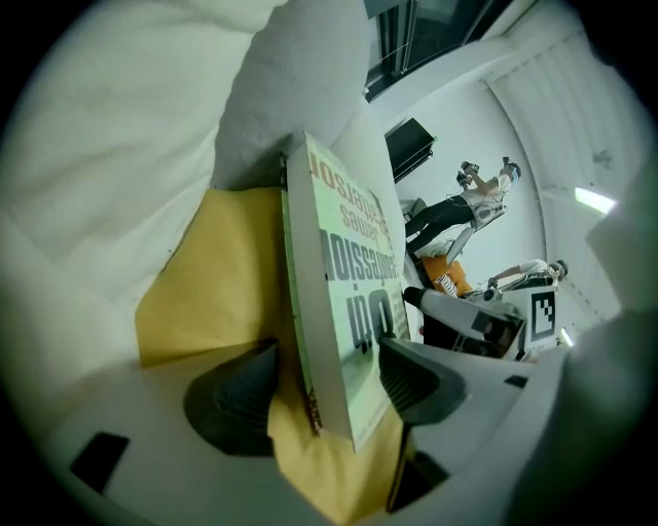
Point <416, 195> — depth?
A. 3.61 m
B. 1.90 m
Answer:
B. 1.90 m
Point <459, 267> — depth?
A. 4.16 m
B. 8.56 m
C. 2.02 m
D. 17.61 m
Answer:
C. 2.02 m
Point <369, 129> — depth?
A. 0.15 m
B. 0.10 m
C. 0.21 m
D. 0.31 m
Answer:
C. 0.21 m
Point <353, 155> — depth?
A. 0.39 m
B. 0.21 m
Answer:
B. 0.21 m
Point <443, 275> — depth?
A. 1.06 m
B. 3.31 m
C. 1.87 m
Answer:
C. 1.87 m
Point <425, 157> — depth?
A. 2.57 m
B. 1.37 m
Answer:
B. 1.37 m
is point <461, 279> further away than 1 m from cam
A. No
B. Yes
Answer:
B. Yes
